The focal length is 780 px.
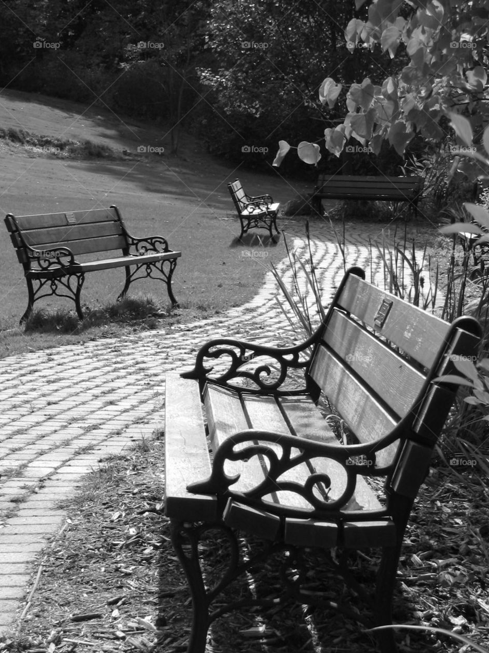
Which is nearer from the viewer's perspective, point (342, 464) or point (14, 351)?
point (342, 464)

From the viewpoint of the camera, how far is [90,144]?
34.5 metres

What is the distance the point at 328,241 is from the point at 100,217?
668 cm

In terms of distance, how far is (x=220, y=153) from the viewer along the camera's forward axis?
38.1 meters

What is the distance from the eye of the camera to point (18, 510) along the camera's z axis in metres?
3.64

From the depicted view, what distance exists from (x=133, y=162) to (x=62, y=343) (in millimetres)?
27855

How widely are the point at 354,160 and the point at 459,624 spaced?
26.0 meters

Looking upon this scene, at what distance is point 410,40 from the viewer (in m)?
3.52

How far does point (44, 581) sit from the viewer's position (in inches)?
117

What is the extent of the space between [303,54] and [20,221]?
1890 centimetres

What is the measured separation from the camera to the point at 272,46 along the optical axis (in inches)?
1000

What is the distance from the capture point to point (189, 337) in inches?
311

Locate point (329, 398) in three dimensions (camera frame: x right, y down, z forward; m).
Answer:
(0.41, 0.35, 3.79)

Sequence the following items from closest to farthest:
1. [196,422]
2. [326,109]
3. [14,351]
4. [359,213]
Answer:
1. [196,422]
2. [14,351]
3. [359,213]
4. [326,109]

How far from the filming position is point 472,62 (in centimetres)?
393

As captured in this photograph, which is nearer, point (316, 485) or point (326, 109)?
point (316, 485)

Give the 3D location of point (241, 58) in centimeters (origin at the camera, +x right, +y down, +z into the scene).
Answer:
(-11, -935, 2729)

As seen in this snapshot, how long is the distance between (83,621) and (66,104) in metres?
43.0

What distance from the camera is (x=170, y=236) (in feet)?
53.3

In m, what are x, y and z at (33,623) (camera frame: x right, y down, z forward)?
(-0.72, 1.01, 2.67)

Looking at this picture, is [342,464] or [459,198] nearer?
[342,464]

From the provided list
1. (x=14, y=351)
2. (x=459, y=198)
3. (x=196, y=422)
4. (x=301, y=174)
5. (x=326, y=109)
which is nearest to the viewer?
(x=196, y=422)

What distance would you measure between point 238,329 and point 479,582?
17.6 feet
